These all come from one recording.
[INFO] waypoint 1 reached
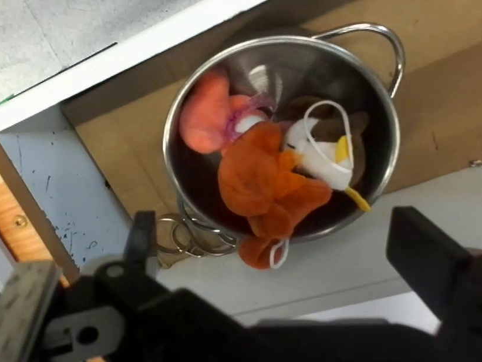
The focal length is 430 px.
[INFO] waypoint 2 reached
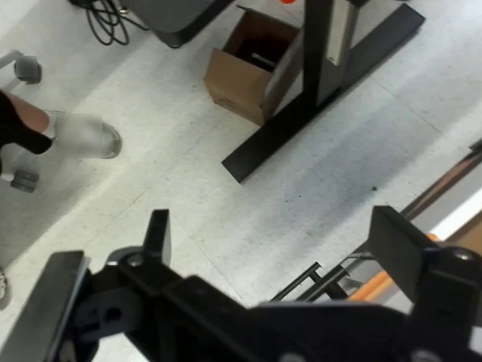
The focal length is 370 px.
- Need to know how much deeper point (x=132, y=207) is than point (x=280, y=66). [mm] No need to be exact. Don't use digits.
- one hundred seventy-two millimetres
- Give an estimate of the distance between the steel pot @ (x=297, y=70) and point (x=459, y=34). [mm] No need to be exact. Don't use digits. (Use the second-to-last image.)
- ninety-four millimetres
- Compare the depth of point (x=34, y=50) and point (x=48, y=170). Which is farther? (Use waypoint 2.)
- point (x=34, y=50)
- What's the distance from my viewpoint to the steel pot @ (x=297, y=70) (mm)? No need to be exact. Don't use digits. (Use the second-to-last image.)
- two hundred thirty-eight millimetres
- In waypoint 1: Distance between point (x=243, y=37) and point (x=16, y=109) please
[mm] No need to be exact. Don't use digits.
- one hundred thirty-five millimetres
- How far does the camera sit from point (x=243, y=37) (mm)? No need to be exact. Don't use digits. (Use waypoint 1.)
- two hundred fifty-eight millimetres
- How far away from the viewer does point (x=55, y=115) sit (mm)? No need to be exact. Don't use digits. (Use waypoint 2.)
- one thousand eighty-five millimetres
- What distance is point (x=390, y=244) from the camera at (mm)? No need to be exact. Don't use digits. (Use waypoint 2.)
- one hundred forty-one millimetres
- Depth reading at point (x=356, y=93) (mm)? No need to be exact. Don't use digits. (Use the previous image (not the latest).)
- two hundred thirty-two millimetres
